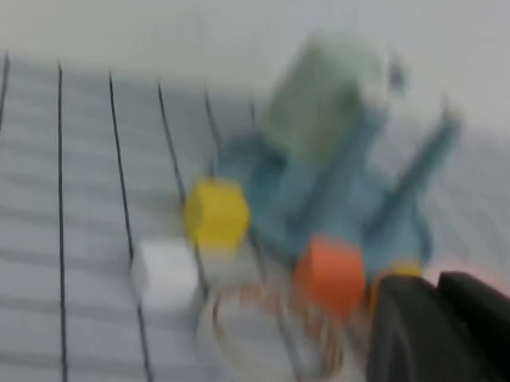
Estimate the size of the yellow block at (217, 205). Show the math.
True size ≈ 5.1 cm
Edge pixels: (214, 249), (219, 181)
Size in the image = √((219 − 214)² + (249 − 181)²) = 68 px
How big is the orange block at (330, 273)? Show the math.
True size ≈ 4.7 cm
Edge pixels: (300, 258), (364, 290)
Size in the image = √((364 − 300)² + (290 − 258)²) = 72 px
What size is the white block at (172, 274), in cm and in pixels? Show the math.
True size ≈ 4.2 cm
Edge pixels: (132, 274), (197, 274)
Size in the image = 197 − 132 = 65 px
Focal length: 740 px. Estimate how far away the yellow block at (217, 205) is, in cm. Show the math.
Depth = focal length × true size ÷ size in the image = 740 × 5.1 ÷ 68 = 55.5 cm
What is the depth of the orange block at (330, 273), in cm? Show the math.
Depth = focal length × true size ÷ size in the image = 740 × 4.7 ÷ 72 = 48.3 cm
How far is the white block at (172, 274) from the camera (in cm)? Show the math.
Depth = focal length × true size ÷ size in the image = 740 × 4.2 ÷ 65 = 47.8 cm
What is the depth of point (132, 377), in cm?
41.7
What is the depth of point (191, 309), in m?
0.481
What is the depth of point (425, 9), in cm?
68.7
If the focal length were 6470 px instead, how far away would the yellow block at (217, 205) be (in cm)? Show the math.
Depth = focal length × true size ÷ size in the image = 6470 × 5.1 ÷ 68 = 485.2 cm
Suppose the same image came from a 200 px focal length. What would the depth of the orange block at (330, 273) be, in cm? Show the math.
Depth = focal length × true size ÷ size in the image = 200 × 4.7 ÷ 72 = 13.1 cm
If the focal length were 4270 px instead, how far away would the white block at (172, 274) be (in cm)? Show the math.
Depth = focal length × true size ÷ size in the image = 4270 × 4.2 ÷ 65 = 275.9 cm
